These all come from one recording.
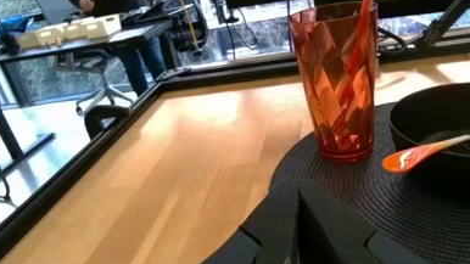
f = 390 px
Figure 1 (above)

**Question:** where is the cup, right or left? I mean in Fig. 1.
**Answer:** right

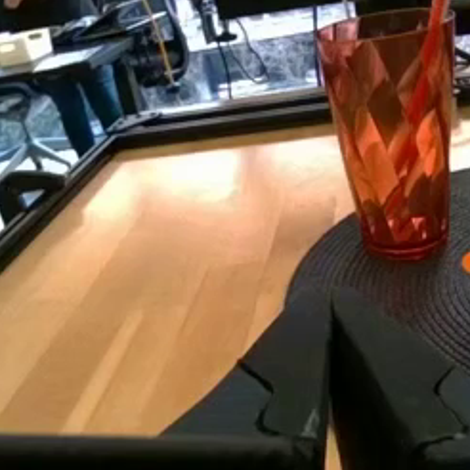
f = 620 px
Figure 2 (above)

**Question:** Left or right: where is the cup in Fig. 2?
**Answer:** right

